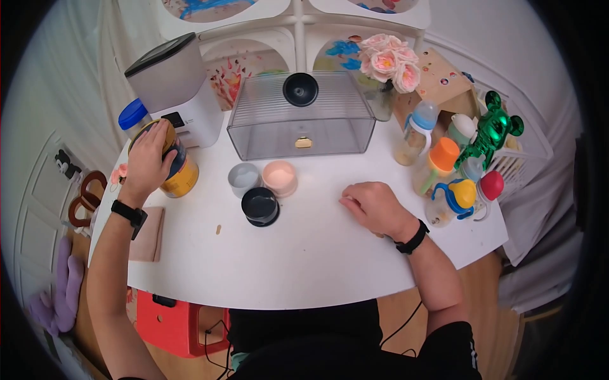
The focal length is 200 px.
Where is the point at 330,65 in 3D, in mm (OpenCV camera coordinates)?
(151, -451, 643)

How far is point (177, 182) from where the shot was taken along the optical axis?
1.372 feet

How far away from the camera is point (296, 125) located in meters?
0.545

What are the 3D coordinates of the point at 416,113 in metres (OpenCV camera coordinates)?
(0.274, -0.152, 0.344)

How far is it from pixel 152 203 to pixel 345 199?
0.507 m

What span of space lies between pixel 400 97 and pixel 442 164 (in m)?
0.326

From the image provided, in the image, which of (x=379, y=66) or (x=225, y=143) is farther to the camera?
(x=225, y=143)

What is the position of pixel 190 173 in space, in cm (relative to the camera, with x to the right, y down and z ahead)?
(-25.5, -2.2, 44.4)

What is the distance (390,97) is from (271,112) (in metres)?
0.360

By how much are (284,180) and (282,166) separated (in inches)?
1.27

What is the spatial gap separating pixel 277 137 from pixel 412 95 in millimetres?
427

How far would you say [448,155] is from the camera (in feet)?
0.985

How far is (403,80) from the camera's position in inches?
14.09

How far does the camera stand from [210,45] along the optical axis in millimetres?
507

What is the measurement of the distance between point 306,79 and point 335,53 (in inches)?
14.99

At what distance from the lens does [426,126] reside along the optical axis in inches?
13.19

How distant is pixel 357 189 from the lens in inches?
13.27

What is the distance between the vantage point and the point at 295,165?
18.98 inches

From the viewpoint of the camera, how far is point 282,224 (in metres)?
0.403
